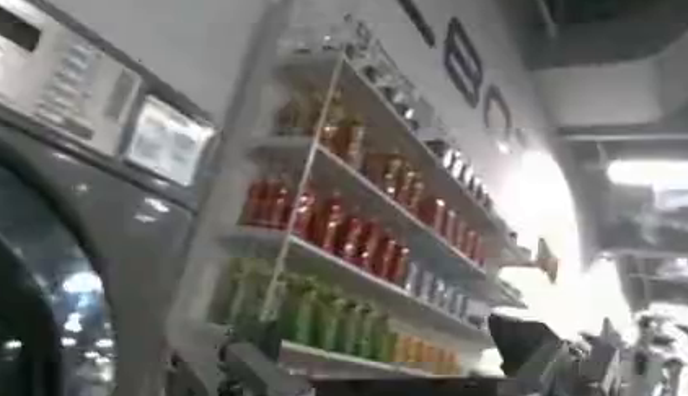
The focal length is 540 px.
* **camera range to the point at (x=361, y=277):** 7 ft
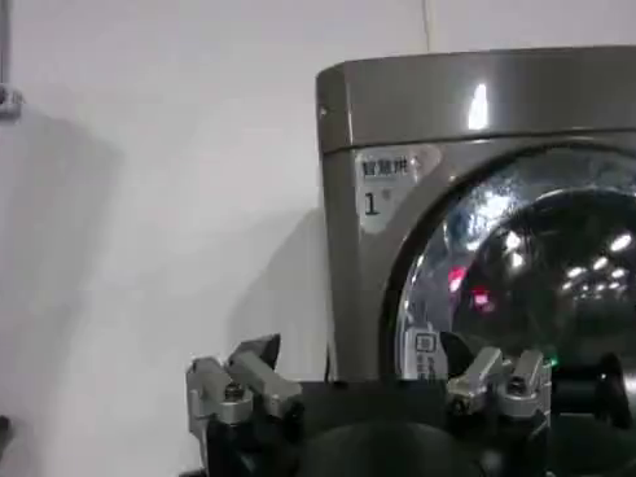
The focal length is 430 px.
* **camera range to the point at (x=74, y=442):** 4 ft
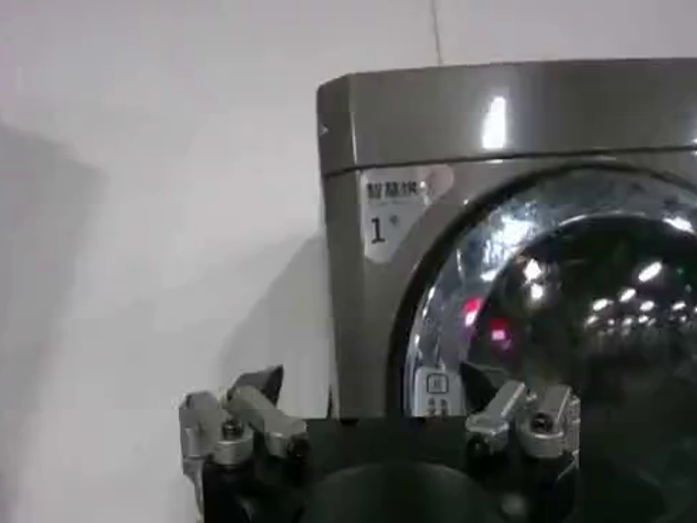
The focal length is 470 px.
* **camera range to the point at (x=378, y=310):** 2 ft
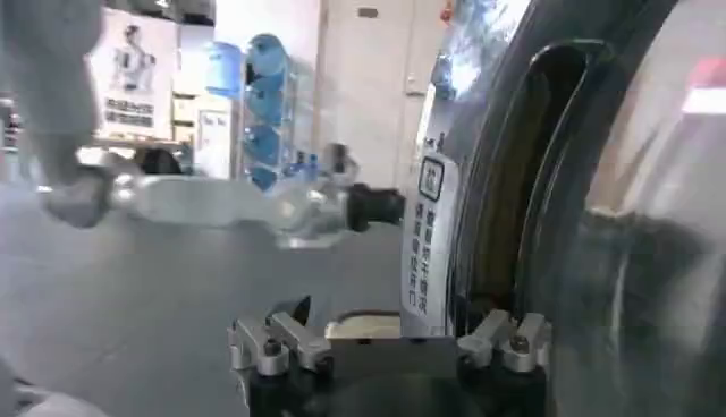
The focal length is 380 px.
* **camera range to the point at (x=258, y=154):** 9 ft
